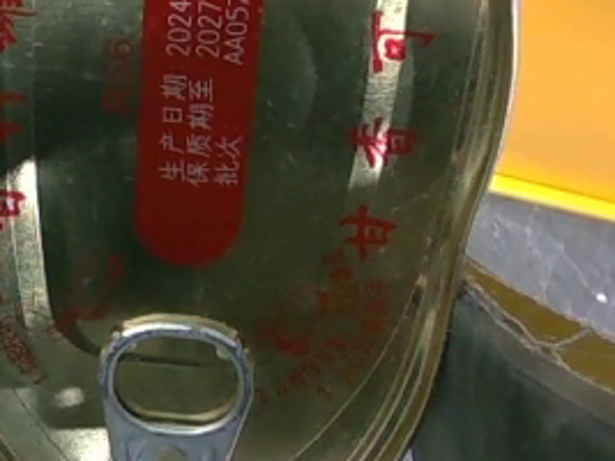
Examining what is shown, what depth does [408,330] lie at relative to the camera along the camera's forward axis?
11.7 centimetres

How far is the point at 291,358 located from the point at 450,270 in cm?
2.2

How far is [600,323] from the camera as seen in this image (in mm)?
565

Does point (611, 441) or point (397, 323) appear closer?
point (611, 441)

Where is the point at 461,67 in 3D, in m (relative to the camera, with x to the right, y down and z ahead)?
(0.017, -0.019, 0.104)

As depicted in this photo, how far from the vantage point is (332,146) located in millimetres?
104

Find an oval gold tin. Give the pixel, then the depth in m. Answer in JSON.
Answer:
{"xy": [192, 54], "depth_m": 0.097}

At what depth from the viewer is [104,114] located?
0.324 feet

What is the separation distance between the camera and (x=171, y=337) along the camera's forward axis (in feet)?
0.364

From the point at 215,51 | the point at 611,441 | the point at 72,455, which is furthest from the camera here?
the point at 72,455

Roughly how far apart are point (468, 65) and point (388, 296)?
0.098ft

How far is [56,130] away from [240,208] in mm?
23

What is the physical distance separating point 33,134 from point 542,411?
2.38 inches

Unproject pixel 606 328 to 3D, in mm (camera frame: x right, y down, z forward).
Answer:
(175, 56, 566)

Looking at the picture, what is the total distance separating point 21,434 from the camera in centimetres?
11.7

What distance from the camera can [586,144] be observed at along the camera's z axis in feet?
1.489

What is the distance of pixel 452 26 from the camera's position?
101 millimetres

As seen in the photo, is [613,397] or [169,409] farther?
[169,409]
